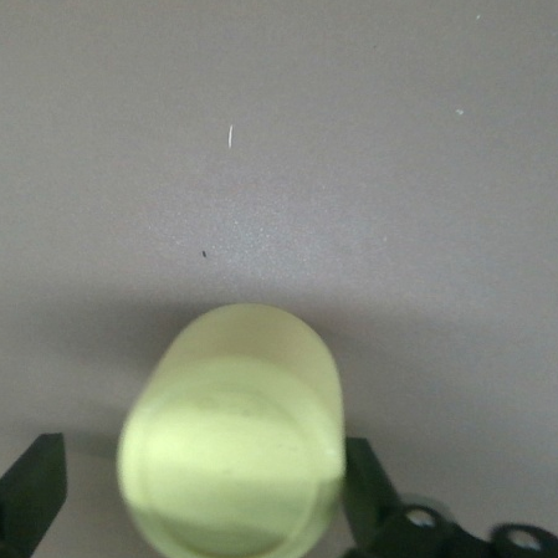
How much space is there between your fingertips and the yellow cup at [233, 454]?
Something like 5.1 centimeters.
